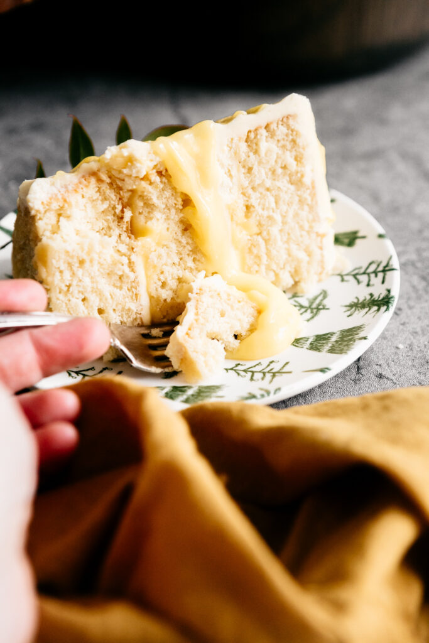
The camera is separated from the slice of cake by 35.5 cm.
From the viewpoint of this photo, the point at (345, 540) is 23.8 cm away.
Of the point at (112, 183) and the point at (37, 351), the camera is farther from the point at (112, 183).
